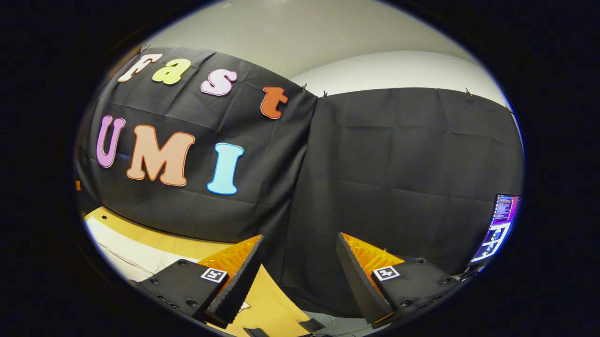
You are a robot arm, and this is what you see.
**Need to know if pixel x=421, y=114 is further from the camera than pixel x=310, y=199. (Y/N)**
N

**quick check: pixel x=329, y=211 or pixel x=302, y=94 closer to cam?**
It looks like pixel x=329, y=211 is nearer.

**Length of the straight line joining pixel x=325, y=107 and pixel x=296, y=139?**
It's about 44.0 centimeters.

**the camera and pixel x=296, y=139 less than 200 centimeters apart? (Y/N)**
Y

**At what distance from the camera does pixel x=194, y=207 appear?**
Estimated at 65.7 centimeters.

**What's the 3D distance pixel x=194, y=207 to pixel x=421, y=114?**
My estimate is 137.0 centimeters.

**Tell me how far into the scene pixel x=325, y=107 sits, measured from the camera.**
115.4 centimeters from the camera.

